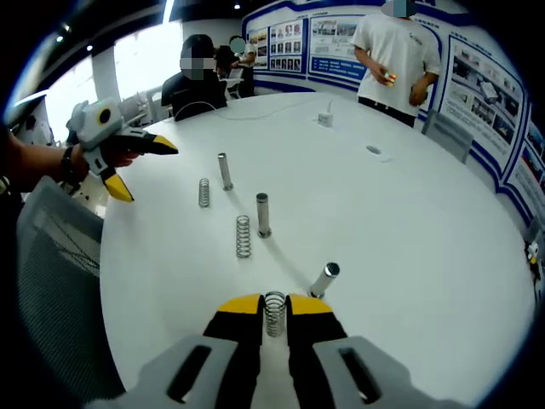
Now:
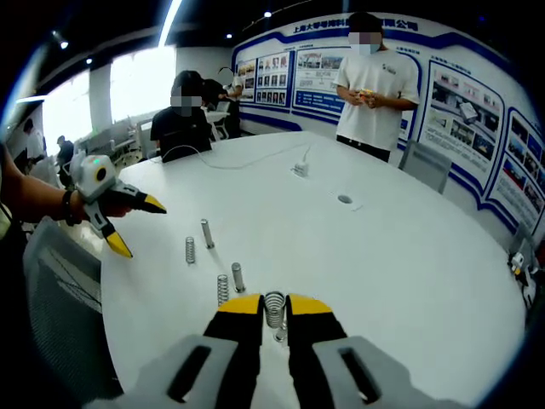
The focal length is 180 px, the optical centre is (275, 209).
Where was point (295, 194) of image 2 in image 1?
[321, 141]
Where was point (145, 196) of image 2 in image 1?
[154, 137]
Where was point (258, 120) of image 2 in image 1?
[273, 87]
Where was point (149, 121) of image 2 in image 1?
[159, 90]
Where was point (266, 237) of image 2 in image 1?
[293, 178]
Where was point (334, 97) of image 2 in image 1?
[351, 63]
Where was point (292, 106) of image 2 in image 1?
[308, 73]
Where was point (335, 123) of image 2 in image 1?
[354, 89]
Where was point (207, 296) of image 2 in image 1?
[222, 240]
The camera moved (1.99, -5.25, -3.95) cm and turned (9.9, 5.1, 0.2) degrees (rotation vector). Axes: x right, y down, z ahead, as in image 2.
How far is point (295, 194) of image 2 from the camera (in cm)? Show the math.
Same point in image 1: (321, 141)
Lens distortion: too large to triangulate
Estimated depth ≈ 46.4 cm
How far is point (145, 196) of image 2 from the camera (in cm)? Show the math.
Same point in image 1: (154, 137)
Lens distortion: too large to triangulate
Estimated depth ≈ 26.1 cm
